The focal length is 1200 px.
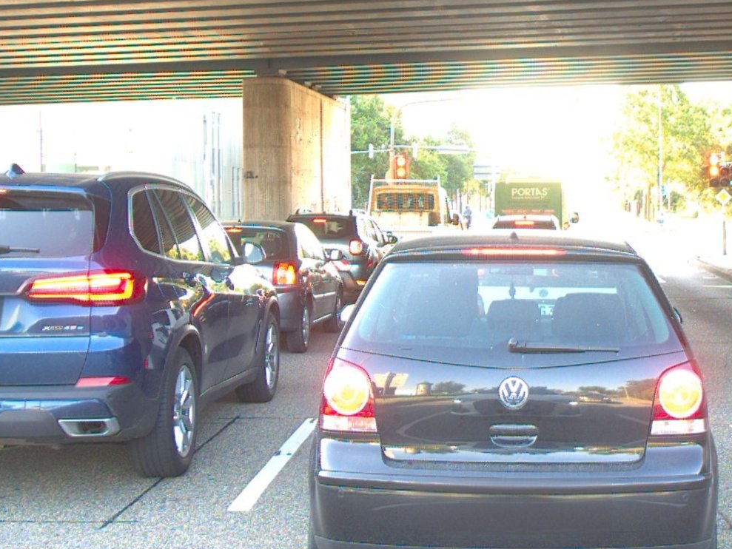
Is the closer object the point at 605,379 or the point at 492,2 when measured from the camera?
the point at 605,379

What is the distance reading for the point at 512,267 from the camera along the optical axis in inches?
182

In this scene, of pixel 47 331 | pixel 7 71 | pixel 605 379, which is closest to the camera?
pixel 605 379

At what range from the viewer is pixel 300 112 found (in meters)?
31.9

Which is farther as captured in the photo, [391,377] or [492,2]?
[492,2]

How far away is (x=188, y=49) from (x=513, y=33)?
25.0ft

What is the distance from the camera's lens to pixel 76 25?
76.2 feet

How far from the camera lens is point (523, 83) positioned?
35.0 meters

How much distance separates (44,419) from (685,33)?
68.4 ft

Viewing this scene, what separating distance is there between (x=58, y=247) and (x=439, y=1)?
49.6 feet

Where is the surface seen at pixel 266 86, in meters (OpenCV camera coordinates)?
(-2.49, -4.52, 30.32)

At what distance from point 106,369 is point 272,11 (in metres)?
16.1

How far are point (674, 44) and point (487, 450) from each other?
2532 cm

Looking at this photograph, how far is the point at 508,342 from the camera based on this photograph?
443 centimetres

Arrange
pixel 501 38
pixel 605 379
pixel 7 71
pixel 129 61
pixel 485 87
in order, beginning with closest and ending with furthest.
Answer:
pixel 605 379 < pixel 501 38 < pixel 129 61 < pixel 7 71 < pixel 485 87

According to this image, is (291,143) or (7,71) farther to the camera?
(7,71)

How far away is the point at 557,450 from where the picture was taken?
427 cm

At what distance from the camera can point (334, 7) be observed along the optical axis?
21203mm

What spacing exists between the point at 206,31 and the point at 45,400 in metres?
18.7

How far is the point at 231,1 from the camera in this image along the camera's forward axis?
2073 cm

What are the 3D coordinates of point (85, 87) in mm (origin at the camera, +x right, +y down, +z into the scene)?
(-8214, -5262, 36020)

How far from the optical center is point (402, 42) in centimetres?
2614

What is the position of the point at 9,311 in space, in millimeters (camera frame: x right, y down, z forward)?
(-1817, 178, 6371)
